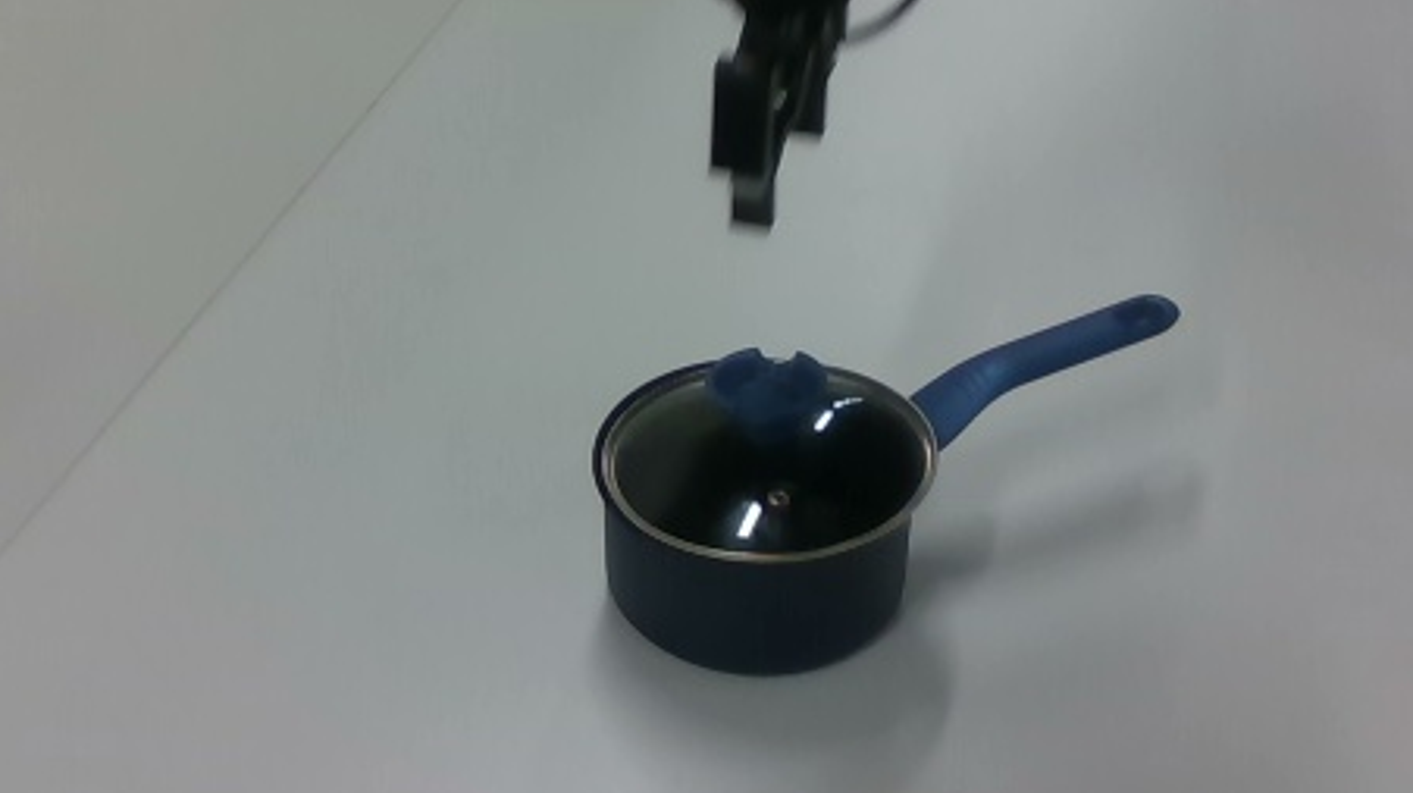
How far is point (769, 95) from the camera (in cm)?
86.5
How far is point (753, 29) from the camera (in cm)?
88.1
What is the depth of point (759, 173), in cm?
88.3
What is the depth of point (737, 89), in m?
0.867
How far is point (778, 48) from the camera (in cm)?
88.0
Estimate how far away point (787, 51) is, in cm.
88.6
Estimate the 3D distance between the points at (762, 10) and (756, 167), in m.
0.071
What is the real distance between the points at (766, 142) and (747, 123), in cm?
1.3
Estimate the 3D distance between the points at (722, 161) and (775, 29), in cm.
6.5
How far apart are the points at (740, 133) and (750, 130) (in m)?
0.005
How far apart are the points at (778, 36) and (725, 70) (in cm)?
3.4
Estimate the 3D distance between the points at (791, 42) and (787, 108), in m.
0.031
